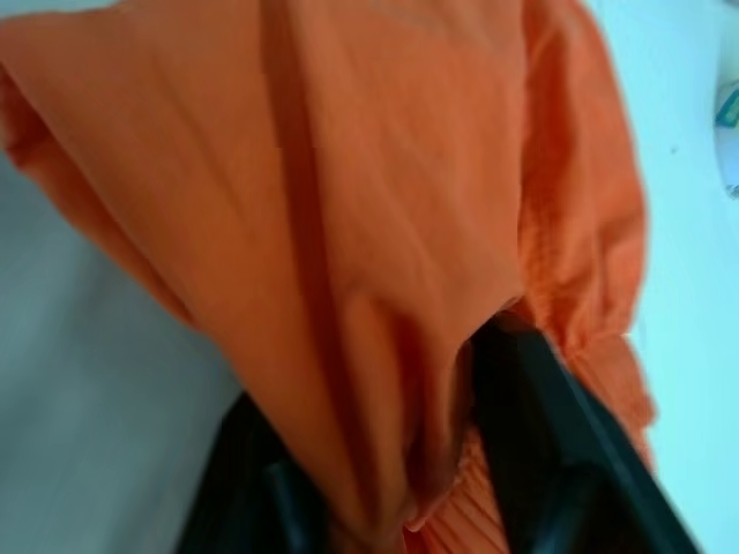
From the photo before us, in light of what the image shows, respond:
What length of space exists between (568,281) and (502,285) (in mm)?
51

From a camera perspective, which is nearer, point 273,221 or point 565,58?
point 273,221

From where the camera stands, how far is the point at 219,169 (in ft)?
0.20

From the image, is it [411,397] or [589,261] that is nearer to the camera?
[411,397]

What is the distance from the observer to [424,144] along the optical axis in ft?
0.26

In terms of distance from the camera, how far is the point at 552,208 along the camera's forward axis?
0.398ft

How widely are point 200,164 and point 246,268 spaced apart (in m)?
0.02

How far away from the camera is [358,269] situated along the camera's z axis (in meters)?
0.06

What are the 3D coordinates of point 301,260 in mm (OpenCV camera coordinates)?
(-8, -2, 63)

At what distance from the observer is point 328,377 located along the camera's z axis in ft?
0.20

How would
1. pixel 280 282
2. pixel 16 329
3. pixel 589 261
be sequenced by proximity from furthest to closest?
pixel 589 261
pixel 16 329
pixel 280 282

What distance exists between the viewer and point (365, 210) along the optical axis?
6.5 centimetres

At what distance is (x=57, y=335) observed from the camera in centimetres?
8.8

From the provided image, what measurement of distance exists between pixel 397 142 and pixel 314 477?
52 millimetres

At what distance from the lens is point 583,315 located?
0.12 m

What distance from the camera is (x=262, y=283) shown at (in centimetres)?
6.1

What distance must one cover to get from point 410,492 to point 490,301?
32 mm

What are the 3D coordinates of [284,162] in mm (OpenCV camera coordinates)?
(-11, -17, 66)

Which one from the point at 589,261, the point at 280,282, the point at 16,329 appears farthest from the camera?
the point at 589,261

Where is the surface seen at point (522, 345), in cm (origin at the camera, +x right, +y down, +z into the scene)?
(2.3, 1.0, 6.5)

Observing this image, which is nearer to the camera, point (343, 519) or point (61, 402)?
point (343, 519)

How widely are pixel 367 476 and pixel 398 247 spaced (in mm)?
32
